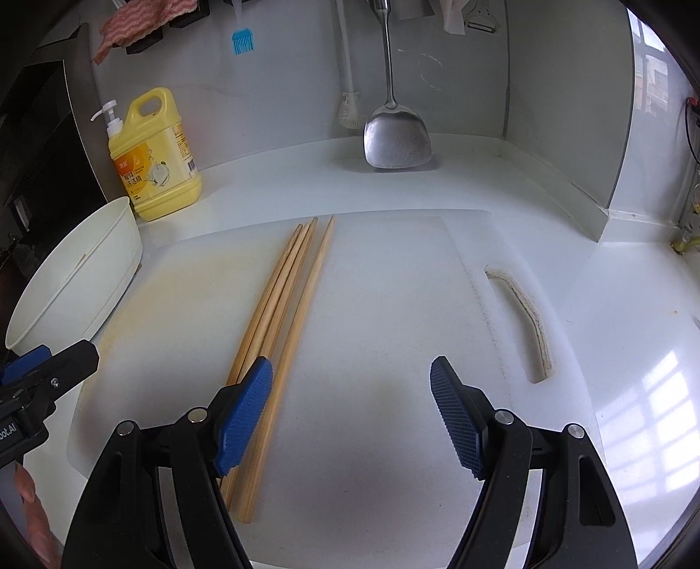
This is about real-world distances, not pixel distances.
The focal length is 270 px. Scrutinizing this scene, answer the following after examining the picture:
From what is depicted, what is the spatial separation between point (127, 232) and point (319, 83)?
1.136 ft

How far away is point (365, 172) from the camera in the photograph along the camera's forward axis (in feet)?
1.175

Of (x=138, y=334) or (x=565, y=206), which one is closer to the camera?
(x=138, y=334)

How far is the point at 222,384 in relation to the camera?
0.472 feet

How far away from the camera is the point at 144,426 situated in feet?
0.404

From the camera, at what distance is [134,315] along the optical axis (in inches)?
7.69

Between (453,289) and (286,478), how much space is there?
15.6cm

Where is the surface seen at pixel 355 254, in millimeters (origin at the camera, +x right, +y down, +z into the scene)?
(3, -35, 210)

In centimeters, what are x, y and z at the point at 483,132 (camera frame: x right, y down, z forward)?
(23.6, -29.9, 37.4)

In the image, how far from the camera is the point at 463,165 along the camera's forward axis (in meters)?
0.363

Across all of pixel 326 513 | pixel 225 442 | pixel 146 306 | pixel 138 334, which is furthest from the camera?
pixel 146 306

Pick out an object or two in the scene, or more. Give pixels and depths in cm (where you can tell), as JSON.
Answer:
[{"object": "metal spatula", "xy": [396, 135], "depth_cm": 31.4}, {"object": "white worktop", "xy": [634, 306]}]

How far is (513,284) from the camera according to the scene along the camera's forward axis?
7.03 inches

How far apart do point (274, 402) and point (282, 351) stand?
1.24 inches

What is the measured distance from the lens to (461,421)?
0.078 meters

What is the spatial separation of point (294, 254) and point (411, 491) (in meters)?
0.182

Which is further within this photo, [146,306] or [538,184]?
[538,184]

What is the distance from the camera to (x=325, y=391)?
0.452ft
